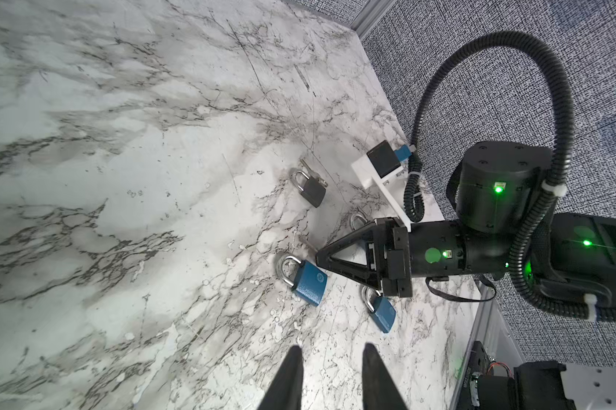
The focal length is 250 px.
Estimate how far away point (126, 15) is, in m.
0.25
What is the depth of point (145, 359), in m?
0.18
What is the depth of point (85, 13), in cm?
22.1
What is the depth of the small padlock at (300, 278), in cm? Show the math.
Actual size ≈ 3.5 cm
Opposite edges: (292, 290), (312, 263)
Apparent size = √((312 − 292)² + (290 − 263)²) = 34 px
Distance from the camera = focal length × actual size / apparent size = 250 × 3.5 / 34 = 25.7 cm
